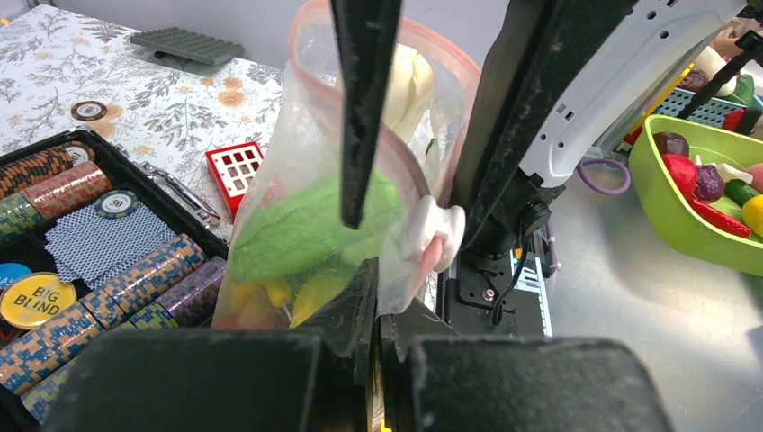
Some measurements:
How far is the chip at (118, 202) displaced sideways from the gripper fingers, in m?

Left by 0.281 m

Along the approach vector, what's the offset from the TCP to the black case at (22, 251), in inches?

5.2 in

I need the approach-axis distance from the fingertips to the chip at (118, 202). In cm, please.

19.5 cm

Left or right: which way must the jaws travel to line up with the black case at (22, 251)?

Left

